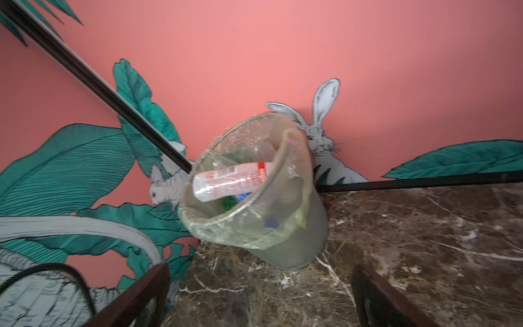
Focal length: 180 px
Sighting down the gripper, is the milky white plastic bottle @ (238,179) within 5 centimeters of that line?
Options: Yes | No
No
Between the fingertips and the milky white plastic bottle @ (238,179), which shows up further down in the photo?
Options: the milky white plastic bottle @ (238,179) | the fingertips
the fingertips
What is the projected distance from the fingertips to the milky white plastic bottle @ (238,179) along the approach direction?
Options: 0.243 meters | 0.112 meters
0.243 meters
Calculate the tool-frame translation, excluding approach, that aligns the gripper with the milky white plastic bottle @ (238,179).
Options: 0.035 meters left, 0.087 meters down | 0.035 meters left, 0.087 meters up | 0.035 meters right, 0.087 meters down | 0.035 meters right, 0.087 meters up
0.035 meters left, 0.087 meters down
